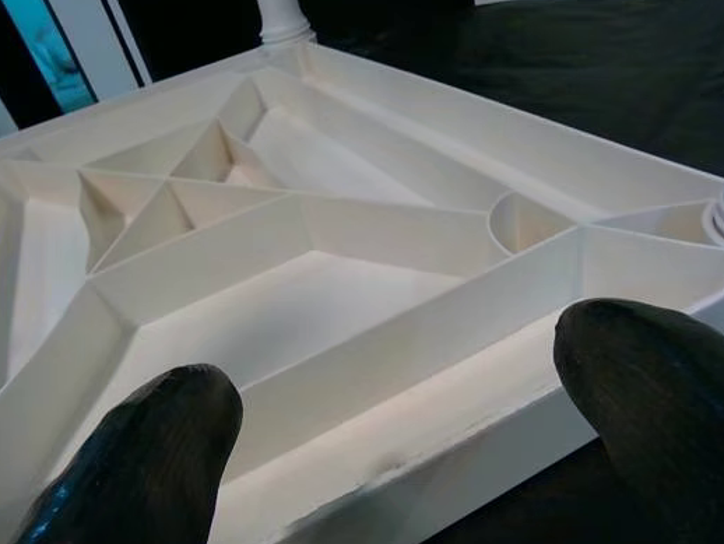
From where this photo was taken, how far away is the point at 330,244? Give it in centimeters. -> Roughly 23.9 centimeters.
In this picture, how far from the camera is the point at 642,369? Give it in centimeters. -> Its depth is about 7.9 centimeters.
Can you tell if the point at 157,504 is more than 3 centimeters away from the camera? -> yes
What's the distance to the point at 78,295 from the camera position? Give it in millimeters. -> It's roughly 204 millimeters from the lens.
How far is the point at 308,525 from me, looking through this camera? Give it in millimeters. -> Estimated at 114 millimeters.
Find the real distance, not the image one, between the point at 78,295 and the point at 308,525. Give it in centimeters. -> roughly 13.7 centimeters
